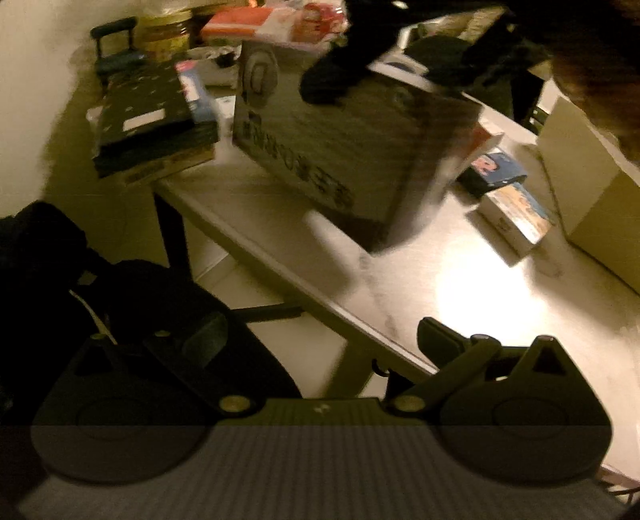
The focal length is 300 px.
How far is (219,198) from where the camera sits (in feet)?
0.720

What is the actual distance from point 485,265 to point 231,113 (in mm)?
273

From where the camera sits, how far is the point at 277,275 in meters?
0.188

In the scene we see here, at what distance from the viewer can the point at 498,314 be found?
0.623ft

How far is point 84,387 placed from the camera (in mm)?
49

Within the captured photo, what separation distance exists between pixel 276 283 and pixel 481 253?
0.169 metres

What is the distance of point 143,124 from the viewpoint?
172mm

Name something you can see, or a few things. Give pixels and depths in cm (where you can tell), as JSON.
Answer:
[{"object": "big grey carton", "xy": [340, 160]}, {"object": "crowded table", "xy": [460, 288], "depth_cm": 20.1}]

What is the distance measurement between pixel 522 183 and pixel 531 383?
1.184 feet

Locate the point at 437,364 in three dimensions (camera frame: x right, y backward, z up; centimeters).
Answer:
(5.2, -12.1, -5.4)

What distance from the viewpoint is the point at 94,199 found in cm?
42.2

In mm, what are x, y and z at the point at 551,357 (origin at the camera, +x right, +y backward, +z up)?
(73, -69, -35)

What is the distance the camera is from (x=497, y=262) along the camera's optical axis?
0.735 ft

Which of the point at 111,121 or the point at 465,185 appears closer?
the point at 111,121

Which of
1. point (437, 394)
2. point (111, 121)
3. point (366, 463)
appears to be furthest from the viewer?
point (111, 121)

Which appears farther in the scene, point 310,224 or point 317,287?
point 310,224

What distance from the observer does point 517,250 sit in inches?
9.06

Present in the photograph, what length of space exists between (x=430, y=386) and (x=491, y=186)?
10.12 inches
